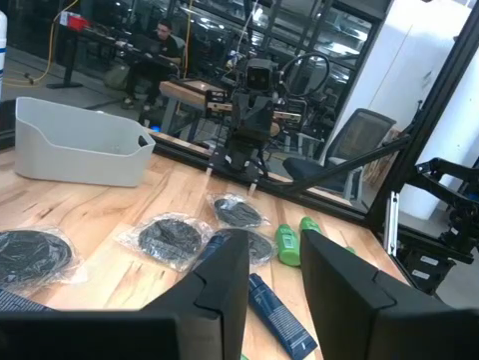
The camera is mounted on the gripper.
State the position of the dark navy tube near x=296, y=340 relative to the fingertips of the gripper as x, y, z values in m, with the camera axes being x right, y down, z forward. 0.041, 0.146, 0.230
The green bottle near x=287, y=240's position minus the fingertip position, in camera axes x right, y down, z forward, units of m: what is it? 0.052, 0.071, 0.400
